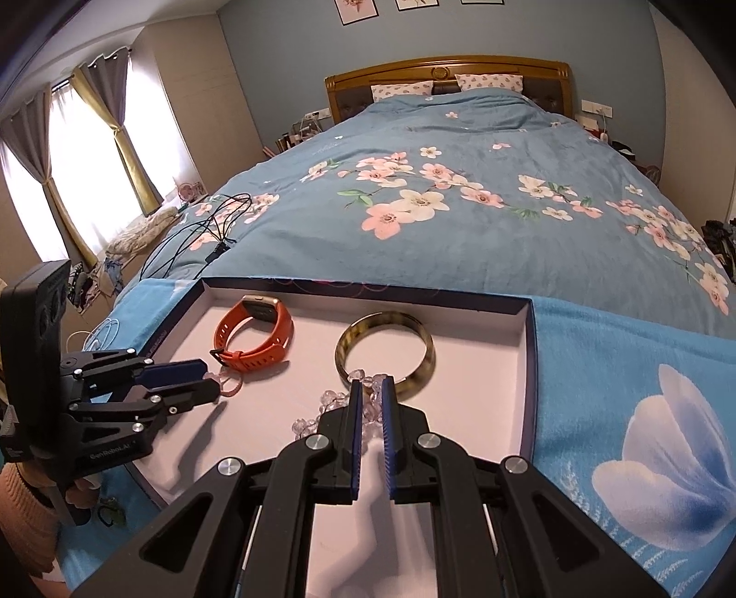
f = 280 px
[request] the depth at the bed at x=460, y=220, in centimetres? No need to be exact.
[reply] 39 cm
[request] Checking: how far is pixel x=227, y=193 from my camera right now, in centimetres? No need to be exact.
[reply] 96 cm
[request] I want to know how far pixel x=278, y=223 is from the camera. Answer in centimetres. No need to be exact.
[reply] 48 cm
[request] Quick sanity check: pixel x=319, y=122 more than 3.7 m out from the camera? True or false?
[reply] false
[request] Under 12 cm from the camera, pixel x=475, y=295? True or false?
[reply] false
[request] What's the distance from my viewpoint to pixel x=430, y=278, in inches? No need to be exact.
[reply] 14 in
